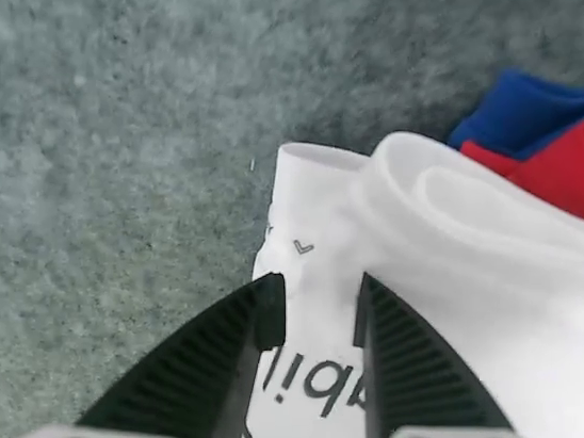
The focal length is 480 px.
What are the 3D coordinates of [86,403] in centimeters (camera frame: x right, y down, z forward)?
(-8.0, 7.2, 19.4)

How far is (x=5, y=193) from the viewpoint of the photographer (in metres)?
0.16

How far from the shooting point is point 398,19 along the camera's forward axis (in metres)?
0.14

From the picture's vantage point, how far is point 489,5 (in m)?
0.14

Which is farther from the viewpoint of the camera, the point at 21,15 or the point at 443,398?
the point at 21,15

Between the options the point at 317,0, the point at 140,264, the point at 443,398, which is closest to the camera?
the point at 443,398

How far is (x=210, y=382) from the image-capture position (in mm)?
94

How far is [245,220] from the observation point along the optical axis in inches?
6.44

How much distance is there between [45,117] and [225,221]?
0.209ft

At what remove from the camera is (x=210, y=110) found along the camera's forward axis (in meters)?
0.15

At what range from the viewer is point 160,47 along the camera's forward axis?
0.469 ft

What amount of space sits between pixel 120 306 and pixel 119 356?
22 mm

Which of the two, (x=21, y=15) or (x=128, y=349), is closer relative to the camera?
(x=21, y=15)

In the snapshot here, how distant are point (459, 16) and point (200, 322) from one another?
0.365 feet

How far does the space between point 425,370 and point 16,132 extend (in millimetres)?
138

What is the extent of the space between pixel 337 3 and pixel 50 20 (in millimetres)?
83

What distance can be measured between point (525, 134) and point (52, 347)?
179 mm

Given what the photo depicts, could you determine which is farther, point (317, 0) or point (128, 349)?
point (128, 349)

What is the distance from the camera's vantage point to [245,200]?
0.16 metres

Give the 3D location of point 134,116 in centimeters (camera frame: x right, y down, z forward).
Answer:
(-4.9, -3.2, 15.1)

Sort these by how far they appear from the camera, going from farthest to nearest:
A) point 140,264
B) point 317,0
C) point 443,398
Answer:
point 140,264
point 317,0
point 443,398

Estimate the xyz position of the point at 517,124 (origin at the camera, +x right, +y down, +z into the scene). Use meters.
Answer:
(0.066, -0.028, 0.141)

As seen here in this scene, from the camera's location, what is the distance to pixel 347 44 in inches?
5.58
